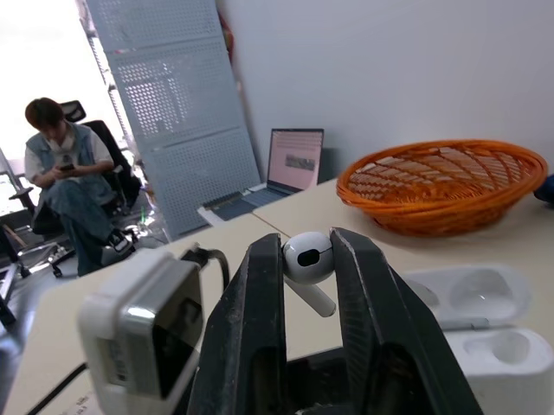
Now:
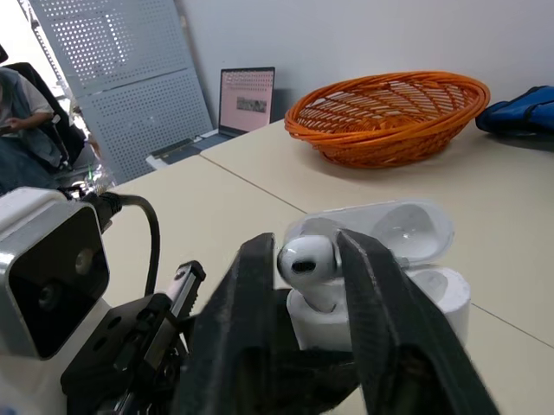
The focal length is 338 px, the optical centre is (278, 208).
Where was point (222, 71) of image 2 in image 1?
[273, 130]
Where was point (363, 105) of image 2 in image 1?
[413, 170]
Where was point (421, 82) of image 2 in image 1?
[473, 150]
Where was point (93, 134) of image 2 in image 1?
[151, 184]
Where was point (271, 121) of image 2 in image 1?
[320, 180]
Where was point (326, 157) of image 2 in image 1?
[378, 223]
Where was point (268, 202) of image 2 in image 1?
hidden
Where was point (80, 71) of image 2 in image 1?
[146, 130]
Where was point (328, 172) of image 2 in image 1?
[380, 238]
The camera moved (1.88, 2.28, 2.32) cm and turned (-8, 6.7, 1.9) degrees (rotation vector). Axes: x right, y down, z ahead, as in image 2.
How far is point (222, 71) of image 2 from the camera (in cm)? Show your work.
Same point in image 1: (273, 130)
Lens distortion: small
Without the rotation = (273, 130) rotated by (8, -6.7, -1.9) degrees = (229, 78)
Shift in x = 229 - 222 = 7 px, too small to triangulate
Depth ≈ 120.4 cm
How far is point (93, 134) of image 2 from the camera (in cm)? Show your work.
Same point in image 1: (151, 184)
Lens distortion: small
Without the rotation = (151, 184) rotated by (8, -6.7, -1.9) degrees = (99, 138)
Shift in x = 99 - 93 = 6 px, too small to triangulate
Depth ≈ 134.2 cm
